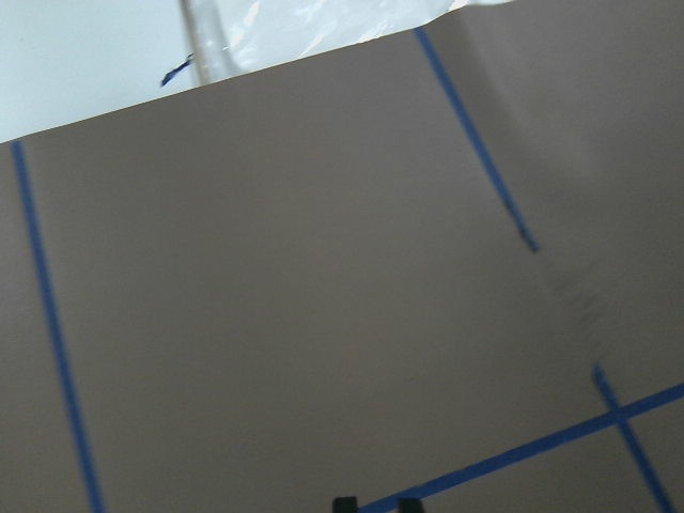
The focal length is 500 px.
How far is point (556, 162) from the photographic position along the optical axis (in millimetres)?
440

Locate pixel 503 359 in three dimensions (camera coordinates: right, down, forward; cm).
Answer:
(13.0, 8.1, 40.1)

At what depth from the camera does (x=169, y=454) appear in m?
0.39

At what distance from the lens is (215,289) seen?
417 millimetres

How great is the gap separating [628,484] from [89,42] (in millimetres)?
617

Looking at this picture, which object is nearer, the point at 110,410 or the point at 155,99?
the point at 110,410

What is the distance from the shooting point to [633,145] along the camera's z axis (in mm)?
443

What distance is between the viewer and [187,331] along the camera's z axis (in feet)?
1.34

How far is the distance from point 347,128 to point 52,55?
0.30 m

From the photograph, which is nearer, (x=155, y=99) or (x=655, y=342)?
(x=655, y=342)

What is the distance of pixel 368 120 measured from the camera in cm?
45.3

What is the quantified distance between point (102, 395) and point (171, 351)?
6.4 cm

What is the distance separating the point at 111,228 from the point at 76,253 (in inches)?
1.43

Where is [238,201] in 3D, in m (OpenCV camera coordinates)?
(-0.090, -0.051, 0.433)

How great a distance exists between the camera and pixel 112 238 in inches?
16.82

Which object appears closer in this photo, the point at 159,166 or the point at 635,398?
the point at 635,398

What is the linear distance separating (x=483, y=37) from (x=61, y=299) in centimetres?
44.6

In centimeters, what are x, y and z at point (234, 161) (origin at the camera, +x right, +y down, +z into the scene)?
(-9.5, -8.6, 43.9)

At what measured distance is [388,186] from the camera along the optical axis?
437mm

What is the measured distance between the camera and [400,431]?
0.39m

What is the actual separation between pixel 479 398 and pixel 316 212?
8.01 inches
